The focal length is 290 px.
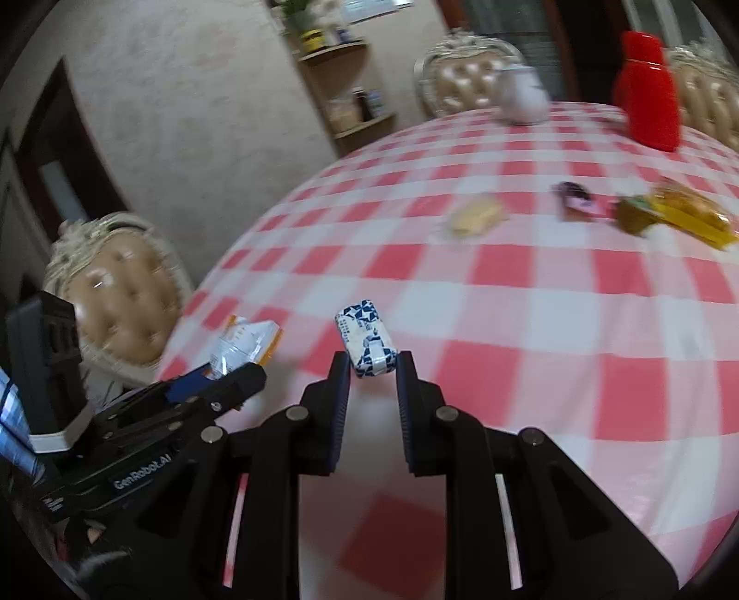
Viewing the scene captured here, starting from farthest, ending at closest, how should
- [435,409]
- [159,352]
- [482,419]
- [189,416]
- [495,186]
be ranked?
[159,352], [495,186], [482,419], [189,416], [435,409]

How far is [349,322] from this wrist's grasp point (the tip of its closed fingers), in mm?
26

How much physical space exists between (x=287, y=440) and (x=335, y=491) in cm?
10.7

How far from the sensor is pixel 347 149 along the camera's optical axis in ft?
3.481

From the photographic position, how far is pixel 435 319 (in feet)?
0.669

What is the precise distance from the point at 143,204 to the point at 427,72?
1.360 meters

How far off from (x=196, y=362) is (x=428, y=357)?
10.22 inches

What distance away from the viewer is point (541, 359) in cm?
15.1

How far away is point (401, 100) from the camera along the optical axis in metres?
1.105

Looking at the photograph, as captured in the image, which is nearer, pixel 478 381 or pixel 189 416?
pixel 189 416

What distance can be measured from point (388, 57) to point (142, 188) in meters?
1.200

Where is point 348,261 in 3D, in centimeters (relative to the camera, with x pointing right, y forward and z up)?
(-2.6, 30.6, 3.1)

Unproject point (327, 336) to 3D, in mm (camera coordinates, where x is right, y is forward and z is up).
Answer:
(-37, 231, -39)

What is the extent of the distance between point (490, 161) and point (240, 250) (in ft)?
1.470

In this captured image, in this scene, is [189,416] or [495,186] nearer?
[189,416]

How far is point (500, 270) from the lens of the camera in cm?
21.8

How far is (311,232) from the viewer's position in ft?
1.312

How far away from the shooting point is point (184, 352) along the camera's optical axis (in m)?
0.299

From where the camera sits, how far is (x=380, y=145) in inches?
27.11

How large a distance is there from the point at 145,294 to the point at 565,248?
0.958m

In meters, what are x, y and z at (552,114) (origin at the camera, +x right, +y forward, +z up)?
(0.458, 0.516, 0.448)

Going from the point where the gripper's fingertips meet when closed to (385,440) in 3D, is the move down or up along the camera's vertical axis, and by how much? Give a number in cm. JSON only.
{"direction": "down", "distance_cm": 5.4}

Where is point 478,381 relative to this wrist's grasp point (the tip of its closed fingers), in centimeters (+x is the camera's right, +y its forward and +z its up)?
(6.3, 2.8, -1.9)

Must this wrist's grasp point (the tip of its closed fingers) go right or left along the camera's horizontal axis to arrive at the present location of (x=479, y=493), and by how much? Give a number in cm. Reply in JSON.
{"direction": "right", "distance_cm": 2.3}

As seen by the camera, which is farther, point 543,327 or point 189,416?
point 543,327

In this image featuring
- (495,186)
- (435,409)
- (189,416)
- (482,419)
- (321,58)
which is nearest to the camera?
(435,409)

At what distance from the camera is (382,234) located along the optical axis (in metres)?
0.329
